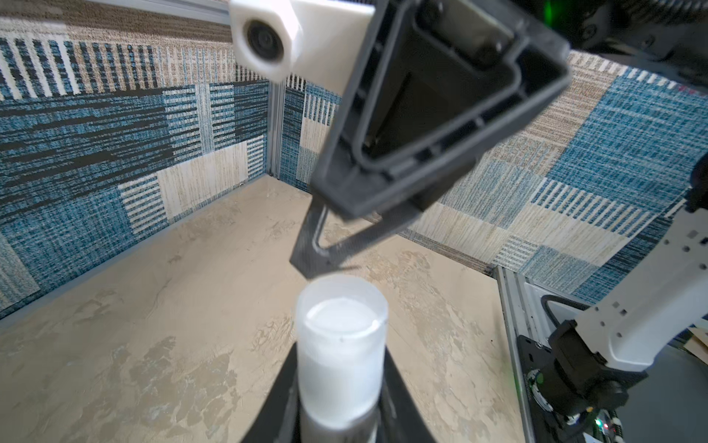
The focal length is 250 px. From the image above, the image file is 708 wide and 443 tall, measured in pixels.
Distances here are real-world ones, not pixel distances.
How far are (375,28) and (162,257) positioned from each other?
0.53 m

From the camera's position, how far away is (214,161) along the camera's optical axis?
0.62 m

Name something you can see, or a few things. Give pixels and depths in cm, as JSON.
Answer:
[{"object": "small white cylindrical tube", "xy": [341, 337], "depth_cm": 5.9}]

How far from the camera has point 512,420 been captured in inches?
14.92

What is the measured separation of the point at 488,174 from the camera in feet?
1.93

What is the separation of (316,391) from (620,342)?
0.43 m

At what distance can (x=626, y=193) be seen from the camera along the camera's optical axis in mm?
505

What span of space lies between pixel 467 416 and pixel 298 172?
688mm

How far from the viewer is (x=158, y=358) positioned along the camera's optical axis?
342 mm

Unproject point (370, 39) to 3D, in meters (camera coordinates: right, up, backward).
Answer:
(0.010, 0.050, -0.076)

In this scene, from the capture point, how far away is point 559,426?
14.63 inches

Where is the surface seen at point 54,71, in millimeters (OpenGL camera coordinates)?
(-372, 174, -323)

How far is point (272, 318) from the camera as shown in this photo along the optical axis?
0.42 m

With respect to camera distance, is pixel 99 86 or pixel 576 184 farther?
pixel 576 184

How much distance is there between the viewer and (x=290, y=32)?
12.2cm

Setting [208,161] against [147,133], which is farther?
[208,161]

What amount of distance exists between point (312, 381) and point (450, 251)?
0.72 m

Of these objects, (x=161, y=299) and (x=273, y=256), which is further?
(x=273, y=256)
